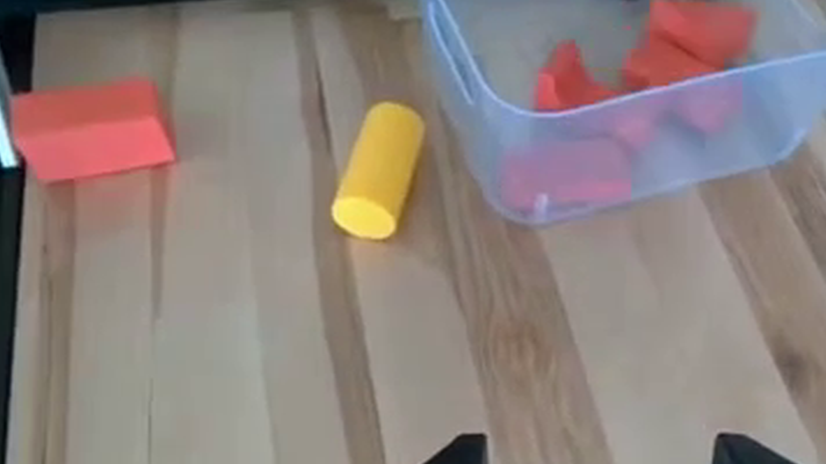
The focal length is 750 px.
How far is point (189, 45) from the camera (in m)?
0.402
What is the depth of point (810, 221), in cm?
38.3
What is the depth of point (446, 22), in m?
0.316
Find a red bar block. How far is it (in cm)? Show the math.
Pixel: (562, 175)
Opposite edges: (502, 183), (629, 168)
Size in the image = √((629 - 502)² + (183 - 168)²) = 128 px
Actual size ≈ 6.0 cm
Depth = focal length × actual size / size in the image = 750 × 6.0 / 128 = 35.2 cm
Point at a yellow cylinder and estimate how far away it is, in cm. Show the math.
Pixel: (388, 142)
Opposite edges: (350, 161), (411, 181)
Size in the image = √((411 - 350)² + (181 - 161)²) = 64 px
Actual size ≈ 2.9 cm
Depth = focal length × actual size / size in the image = 750 × 2.9 / 64 = 34.0 cm
